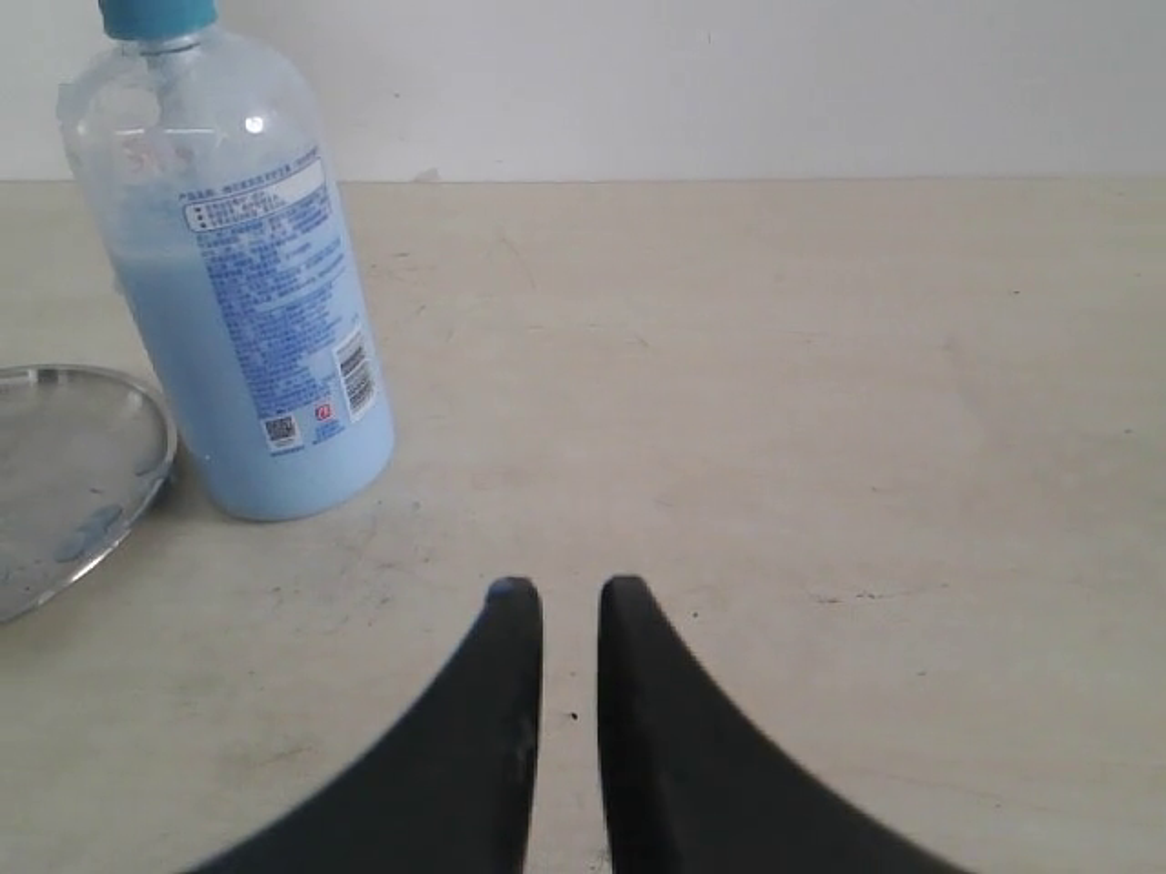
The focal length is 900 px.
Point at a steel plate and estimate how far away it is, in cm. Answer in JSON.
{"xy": [64, 479], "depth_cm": 42.0}
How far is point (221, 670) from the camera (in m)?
0.332
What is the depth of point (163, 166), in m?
0.297
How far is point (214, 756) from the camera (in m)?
0.303
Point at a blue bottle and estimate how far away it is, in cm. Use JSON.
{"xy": [248, 292], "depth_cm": 32.7}
